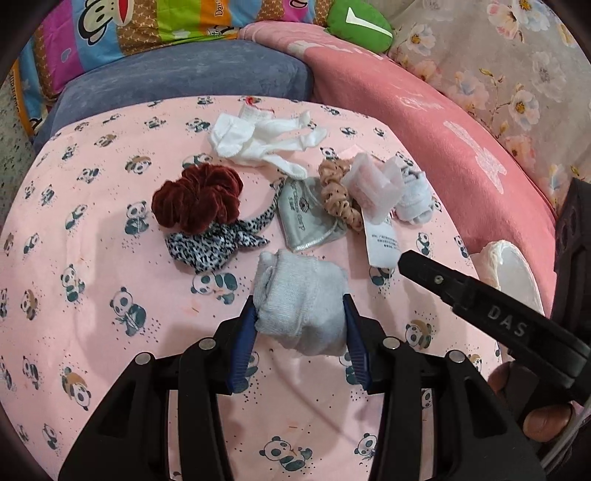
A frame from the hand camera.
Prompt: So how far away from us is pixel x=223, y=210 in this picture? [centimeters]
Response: approx. 15.1 centimeters

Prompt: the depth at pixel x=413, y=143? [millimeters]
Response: approx. 414 millimeters

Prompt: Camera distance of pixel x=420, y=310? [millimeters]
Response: approx. 191 millimeters

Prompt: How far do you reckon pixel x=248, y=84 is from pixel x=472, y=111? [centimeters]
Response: approx. 95.8 centimeters

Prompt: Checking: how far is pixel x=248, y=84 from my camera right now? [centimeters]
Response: approx. 45.2 centimeters

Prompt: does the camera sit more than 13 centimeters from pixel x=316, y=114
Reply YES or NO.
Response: YES

